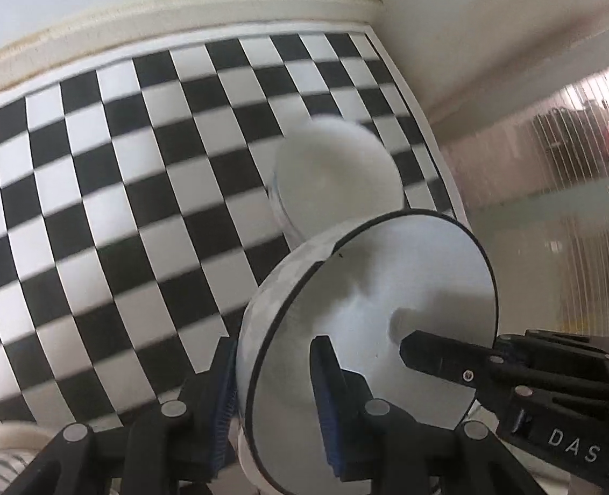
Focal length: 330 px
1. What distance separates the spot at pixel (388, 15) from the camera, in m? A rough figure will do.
0.38 m
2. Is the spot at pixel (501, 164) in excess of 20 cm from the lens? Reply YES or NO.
YES
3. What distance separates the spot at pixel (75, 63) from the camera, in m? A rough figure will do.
0.23 m
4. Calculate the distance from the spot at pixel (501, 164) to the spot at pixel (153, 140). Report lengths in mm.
473 mm
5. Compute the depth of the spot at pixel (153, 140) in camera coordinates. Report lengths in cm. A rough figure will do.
25 cm
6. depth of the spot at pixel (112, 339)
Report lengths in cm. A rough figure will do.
21 cm
